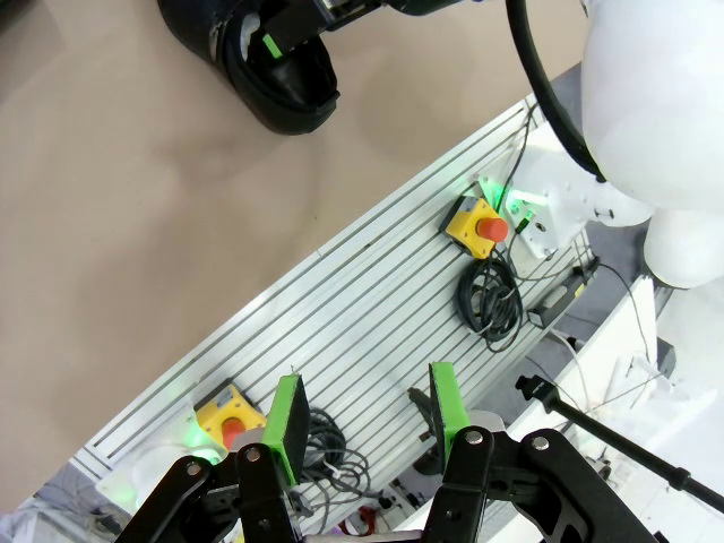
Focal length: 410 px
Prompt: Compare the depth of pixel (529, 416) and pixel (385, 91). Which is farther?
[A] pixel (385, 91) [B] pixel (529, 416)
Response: [B]

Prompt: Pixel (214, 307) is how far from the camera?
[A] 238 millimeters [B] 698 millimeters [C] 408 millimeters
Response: [C]

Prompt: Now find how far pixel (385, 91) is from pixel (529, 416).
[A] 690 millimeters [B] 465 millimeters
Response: [A]

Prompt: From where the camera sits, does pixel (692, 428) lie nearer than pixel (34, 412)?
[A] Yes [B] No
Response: [B]

